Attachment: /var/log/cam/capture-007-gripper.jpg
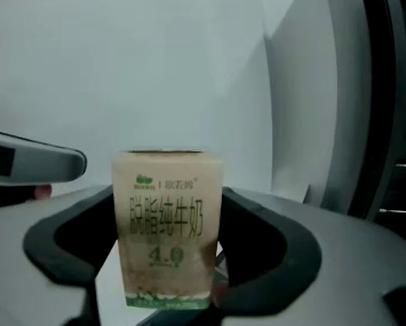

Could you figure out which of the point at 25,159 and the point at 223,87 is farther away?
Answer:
the point at 223,87
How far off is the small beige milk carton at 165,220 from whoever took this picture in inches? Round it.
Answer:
3 inches
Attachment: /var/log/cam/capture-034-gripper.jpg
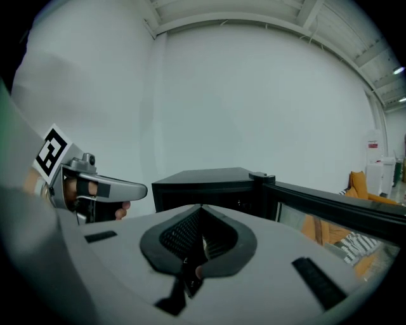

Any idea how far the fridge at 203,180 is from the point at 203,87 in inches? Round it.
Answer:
26 inches
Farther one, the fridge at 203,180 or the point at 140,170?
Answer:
the point at 140,170
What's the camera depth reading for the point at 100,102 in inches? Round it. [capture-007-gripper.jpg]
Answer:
10 inches
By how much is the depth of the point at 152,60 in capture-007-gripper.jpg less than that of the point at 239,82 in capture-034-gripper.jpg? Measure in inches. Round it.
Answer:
11 inches
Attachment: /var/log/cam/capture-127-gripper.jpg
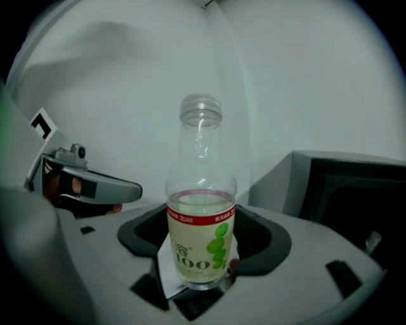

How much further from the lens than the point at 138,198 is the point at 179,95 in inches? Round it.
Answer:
8 inches
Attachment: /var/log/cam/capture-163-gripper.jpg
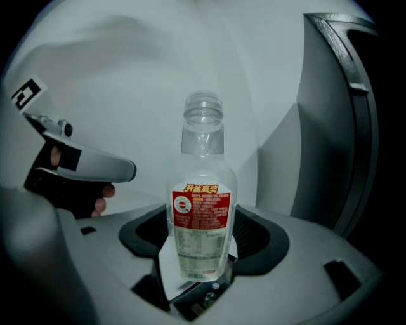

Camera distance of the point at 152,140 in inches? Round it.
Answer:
9 inches
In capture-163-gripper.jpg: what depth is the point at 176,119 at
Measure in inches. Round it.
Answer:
11 inches
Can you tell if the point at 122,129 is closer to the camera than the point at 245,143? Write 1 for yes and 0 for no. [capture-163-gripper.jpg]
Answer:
1
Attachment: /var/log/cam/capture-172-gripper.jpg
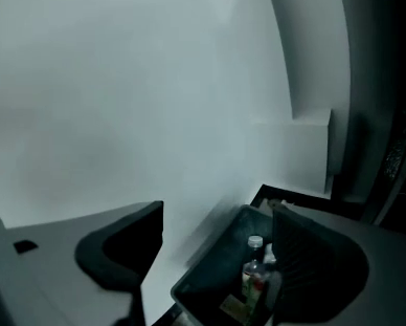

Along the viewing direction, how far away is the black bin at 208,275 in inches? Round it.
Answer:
15 inches
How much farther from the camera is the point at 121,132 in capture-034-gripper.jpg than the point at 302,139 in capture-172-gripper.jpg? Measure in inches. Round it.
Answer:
3 inches
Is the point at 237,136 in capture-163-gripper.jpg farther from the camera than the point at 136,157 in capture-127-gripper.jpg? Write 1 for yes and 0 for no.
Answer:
1
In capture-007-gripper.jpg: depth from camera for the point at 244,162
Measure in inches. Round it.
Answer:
23 inches
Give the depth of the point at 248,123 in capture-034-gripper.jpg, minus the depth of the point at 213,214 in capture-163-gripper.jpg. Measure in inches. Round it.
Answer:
20 inches
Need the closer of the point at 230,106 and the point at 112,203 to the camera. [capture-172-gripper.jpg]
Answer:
the point at 112,203
